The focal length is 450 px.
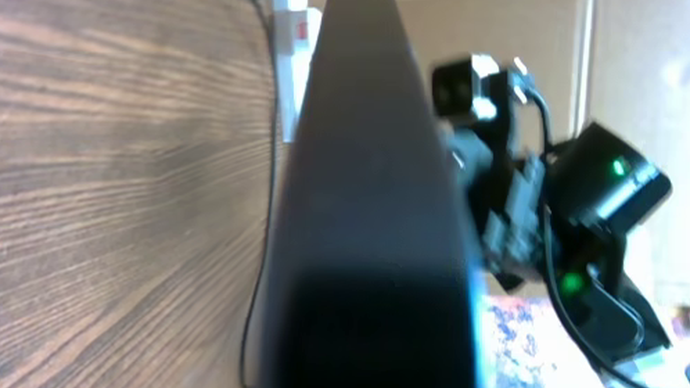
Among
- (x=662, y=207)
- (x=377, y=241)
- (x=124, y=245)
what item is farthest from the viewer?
(x=662, y=207)

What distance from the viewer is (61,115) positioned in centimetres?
24.8

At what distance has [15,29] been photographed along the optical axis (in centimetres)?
22.4

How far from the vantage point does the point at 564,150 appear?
12.67 inches

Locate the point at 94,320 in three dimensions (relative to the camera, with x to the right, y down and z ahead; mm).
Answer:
(-149, 76, 268)

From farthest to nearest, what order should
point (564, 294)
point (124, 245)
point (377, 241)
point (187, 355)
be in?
point (187, 355) > point (564, 294) > point (124, 245) > point (377, 241)

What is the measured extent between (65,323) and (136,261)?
2.49 inches

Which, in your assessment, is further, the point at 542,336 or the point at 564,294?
the point at 542,336

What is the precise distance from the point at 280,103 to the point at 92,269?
32.7 centimetres

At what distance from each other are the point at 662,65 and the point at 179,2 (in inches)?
33.02

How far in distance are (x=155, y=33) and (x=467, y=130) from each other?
0.23m

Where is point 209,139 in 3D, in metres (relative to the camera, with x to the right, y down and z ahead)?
(-0.116, -0.047, 0.395)

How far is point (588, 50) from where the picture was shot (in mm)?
823

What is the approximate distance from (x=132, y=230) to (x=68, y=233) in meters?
0.05

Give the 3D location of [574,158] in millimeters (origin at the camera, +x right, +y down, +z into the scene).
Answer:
(160, -25, 310)

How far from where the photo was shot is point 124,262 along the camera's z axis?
0.29 metres

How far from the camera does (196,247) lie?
372mm

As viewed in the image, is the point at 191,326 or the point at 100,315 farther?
the point at 191,326

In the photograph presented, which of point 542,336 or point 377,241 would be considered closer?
point 377,241

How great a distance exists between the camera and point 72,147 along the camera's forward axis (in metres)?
0.26

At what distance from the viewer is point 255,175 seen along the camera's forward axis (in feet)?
1.57

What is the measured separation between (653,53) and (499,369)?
0.71 meters

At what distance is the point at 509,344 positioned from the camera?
972mm
